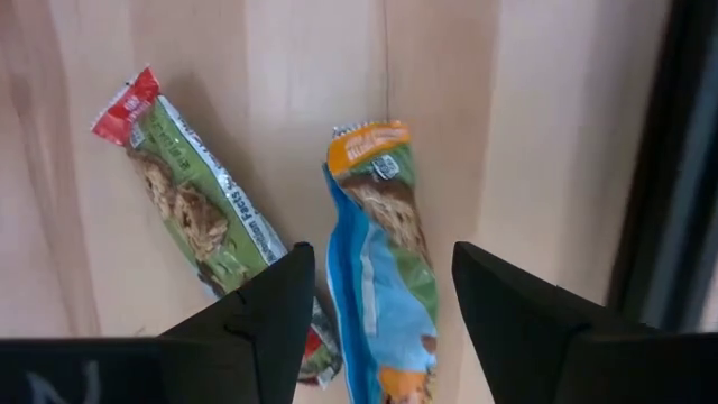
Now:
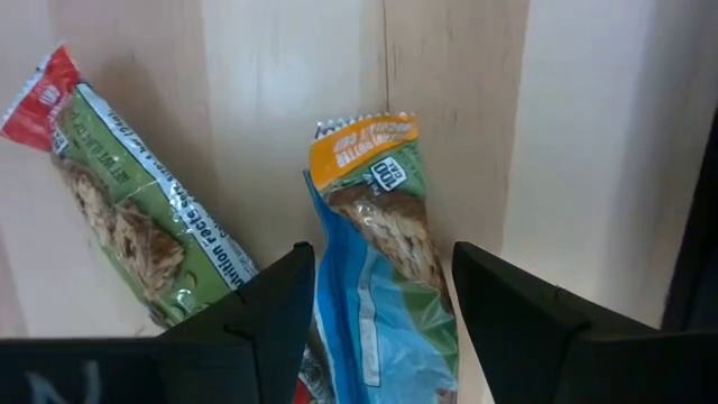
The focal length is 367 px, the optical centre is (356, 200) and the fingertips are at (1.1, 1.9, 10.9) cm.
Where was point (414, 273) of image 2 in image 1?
[403, 241]
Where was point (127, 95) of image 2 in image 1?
[188, 103]
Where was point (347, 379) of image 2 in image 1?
[351, 331]
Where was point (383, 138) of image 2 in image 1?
[382, 140]
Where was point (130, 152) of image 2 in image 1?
[192, 146]
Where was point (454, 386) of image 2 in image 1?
[435, 333]
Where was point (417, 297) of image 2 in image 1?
[406, 261]
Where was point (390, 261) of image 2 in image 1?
[385, 230]
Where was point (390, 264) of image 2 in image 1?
[385, 233]
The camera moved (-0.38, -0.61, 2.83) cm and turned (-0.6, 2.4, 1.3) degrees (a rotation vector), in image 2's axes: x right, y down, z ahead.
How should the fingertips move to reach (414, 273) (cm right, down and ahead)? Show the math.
Same point in image 1: (403, 241)
Lens distortion: small
Without the rotation = (403, 241) rotated by (0.6, -2.4, -1.3) degrees = (388, 236)
Parallax in y = 236 - 273 = -37 px
Pixels from centre = 236 - 200 = 36 px
Depth = (focal length * move down - pixels from centre * move ahead) / parallax = (367 * (-0.61) - 36 * 2.83) / (-37) = (-223.87 - 101.88) / (-37) = -325.75 / (-37) = 8.8 cm
Right of the camera = (x - centre x) * depth / focal length = (414 - 356) * 8.8 / 367 = 1.4 cm
Down from the camera = (y - centre y) * depth / focal length = (273 - 200) * 8.8 / 367 = 1.8 cm
From the fingertips = (right, down, depth) - fingertips = (1.4, 1.8, 8.8) - (1.1, 1.9, 10.9) = (0.3, -0.1, -2.1) cm
If I closed now, would that point be between the fingertips? yes
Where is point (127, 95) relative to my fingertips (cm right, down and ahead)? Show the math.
Same point in image 1: (188, 103)
Lens distortion: small
Without the rotation = (188, 103) rotated by (0.6, -2.4, -1.3) degrees = (166, 101)
Parallax in x = 166 - 127 = 39 px
Pixels from centre = 166 - 356 = -190 px
Depth = (focal length * move right - pixels from centre * move ahead) / parallax = (367 * (-0.38) - (-190) * 2.83) / 39 = (-139.46 - (-537.7)) / 39 = 398.24 / 39 = 10.2 cm
Right of the camera = (x - centre x) * depth / focal length = (127 - 356) * 10.2 / 367 = -6.4 cm
Down from the camera = (y - centre y) * depth / focal length = (95 - 200) * 10.2 / 367 = -2.9 cm
From the fingertips = (right, down, depth) - fingertips = (-6.4, -2.9, 10.2) - (1.1, 1.9, 10.9) = (-7.5, -4.8, -0.7) cm
If I closed now, would that point be between the fingertips? no
